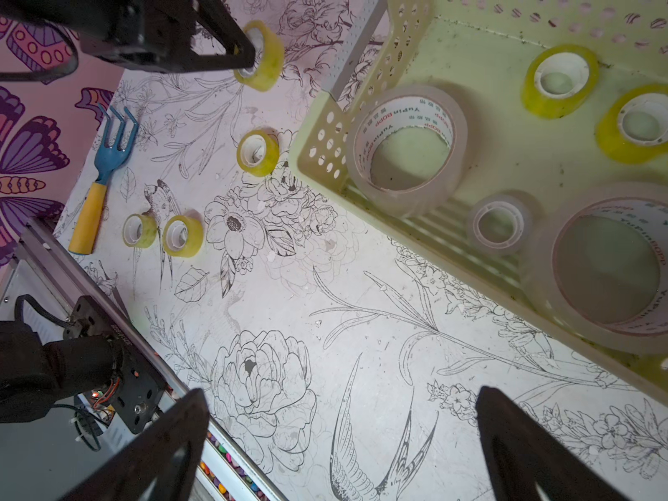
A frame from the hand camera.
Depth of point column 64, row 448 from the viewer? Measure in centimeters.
40
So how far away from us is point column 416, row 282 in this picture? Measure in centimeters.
26
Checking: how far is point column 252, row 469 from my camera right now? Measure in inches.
12
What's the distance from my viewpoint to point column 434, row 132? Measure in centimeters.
26
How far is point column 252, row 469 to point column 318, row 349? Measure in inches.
5
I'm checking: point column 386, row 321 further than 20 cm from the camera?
yes
